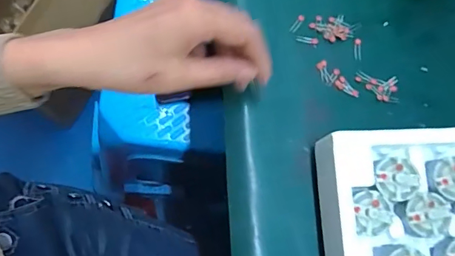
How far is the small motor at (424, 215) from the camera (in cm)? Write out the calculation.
Edge pixels: (402, 215), (452, 215)
True span: about 3.5 cm
Span in pixels = 452 - 402 = 50 px
Focal length: about 430 px
Distance = focal length * true span / span in pixels = 430 * 3.5 / 50 = 30.1 cm
